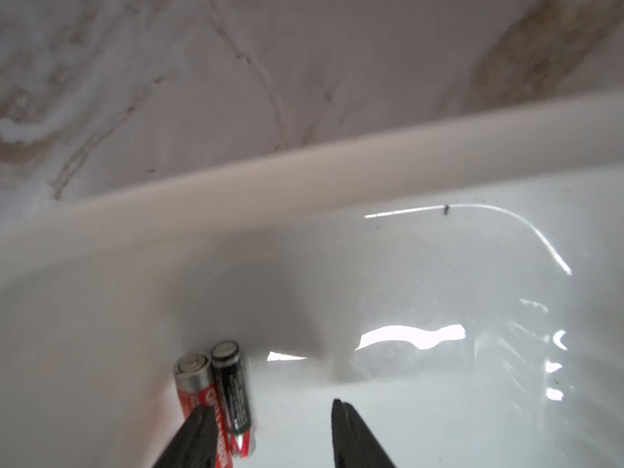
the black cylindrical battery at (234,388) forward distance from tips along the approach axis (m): 0.011
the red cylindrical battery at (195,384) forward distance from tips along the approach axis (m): 0.010
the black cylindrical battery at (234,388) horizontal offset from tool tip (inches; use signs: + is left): 0.6
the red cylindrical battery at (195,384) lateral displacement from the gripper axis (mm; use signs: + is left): 28
